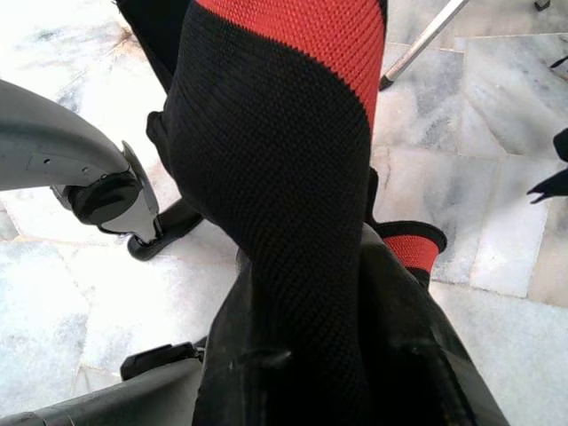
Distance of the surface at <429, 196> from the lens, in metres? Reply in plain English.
0.783 m, roughly.
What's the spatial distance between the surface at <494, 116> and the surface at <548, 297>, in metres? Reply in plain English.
I'd say 0.410 m.
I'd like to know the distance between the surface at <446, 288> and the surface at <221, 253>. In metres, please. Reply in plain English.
Just about 0.473 m.
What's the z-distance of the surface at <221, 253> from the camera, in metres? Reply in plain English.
Roughly 0.750 m from the viewpoint.
